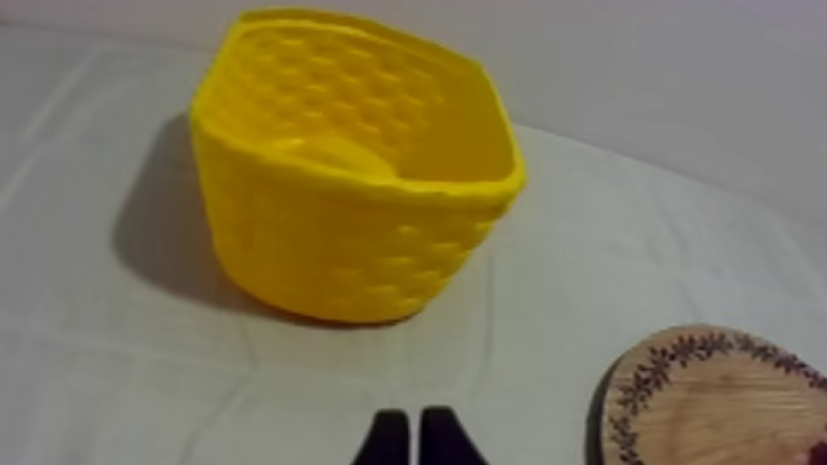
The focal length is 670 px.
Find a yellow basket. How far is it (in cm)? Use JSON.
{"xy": [347, 224], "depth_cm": 33.1}
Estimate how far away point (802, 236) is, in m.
0.767
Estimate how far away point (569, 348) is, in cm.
45.3
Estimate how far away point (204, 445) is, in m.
0.313
